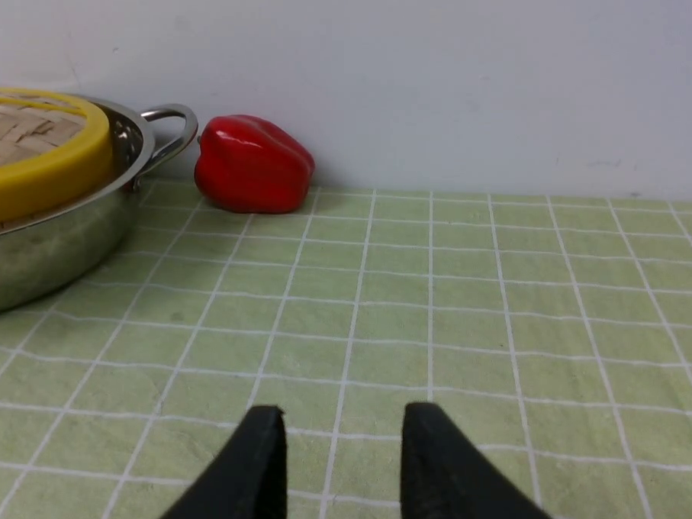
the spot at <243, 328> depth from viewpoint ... 37 cm.
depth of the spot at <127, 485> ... 27 cm.
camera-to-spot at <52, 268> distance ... 37 cm.
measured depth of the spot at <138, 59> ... 50 cm.
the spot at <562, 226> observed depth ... 48 cm.
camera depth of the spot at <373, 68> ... 48 cm.
